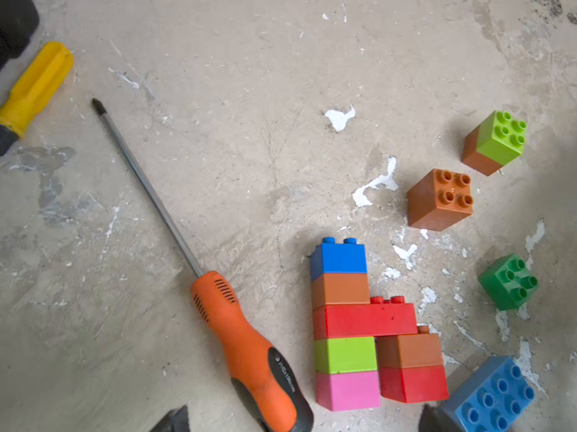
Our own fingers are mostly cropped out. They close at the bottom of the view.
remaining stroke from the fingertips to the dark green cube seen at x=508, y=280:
152 mm
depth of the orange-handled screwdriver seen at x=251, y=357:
182 mm
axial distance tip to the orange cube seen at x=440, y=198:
163 mm
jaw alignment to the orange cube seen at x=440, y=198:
right: 98 mm, then up: 12 mm
